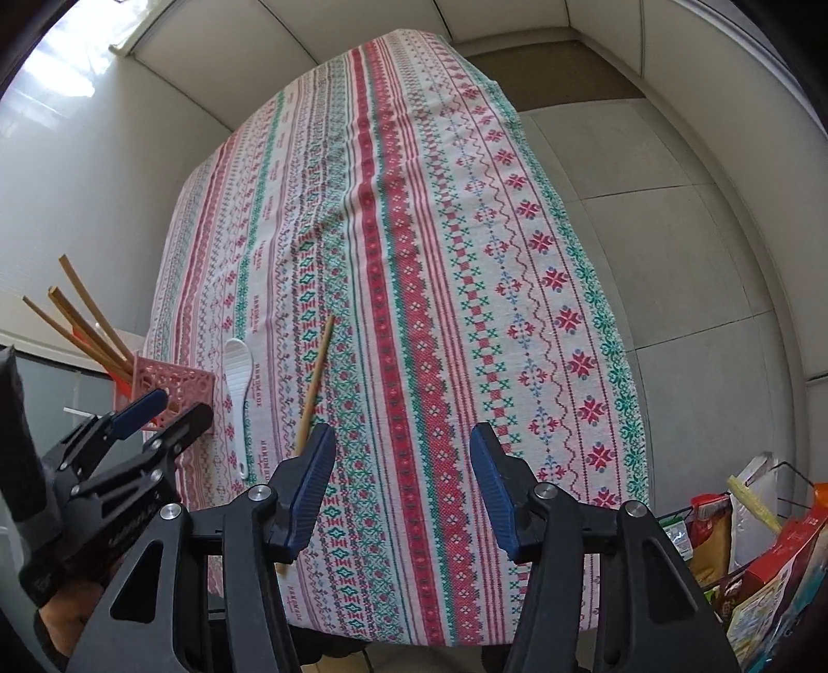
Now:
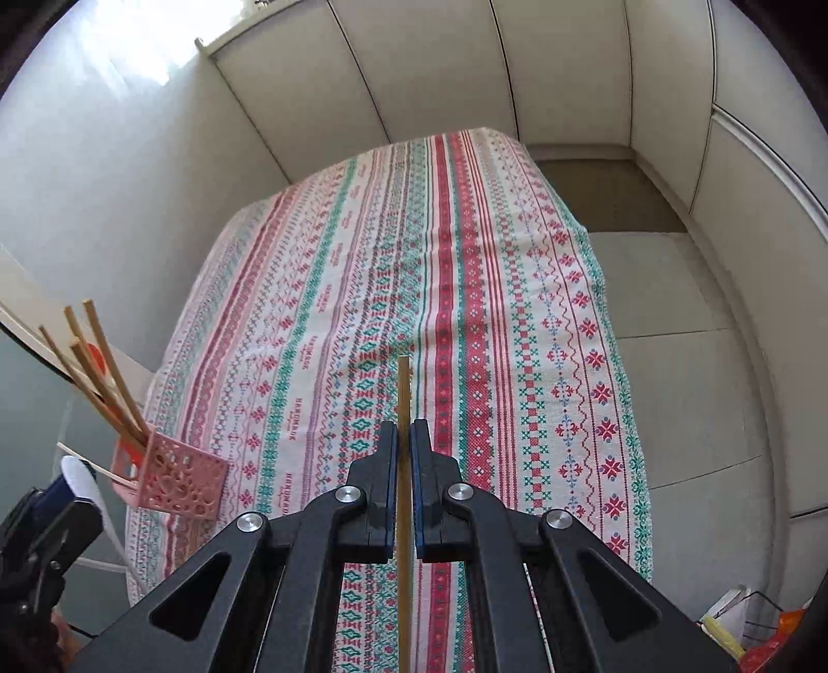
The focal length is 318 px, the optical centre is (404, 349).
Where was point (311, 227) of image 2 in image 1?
[251, 158]
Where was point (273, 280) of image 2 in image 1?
[226, 212]
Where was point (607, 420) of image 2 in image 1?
[539, 232]
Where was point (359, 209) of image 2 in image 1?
[290, 128]
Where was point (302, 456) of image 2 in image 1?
[265, 343]
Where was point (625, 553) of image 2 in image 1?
[596, 373]
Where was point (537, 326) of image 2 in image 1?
[452, 166]
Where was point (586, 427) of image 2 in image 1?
[516, 242]
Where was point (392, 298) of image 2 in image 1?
[323, 186]
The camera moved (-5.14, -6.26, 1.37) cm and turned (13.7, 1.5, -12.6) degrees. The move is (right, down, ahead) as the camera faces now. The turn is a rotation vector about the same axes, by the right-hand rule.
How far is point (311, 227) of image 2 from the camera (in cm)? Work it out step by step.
Match in image 1: (251, 158)
Lens distortion: too large to triangulate
Depth ≈ 43.8 cm
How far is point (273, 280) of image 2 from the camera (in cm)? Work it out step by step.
Match in image 1: (226, 212)
Lens distortion: too large to triangulate
Depth ≈ 40.1 cm
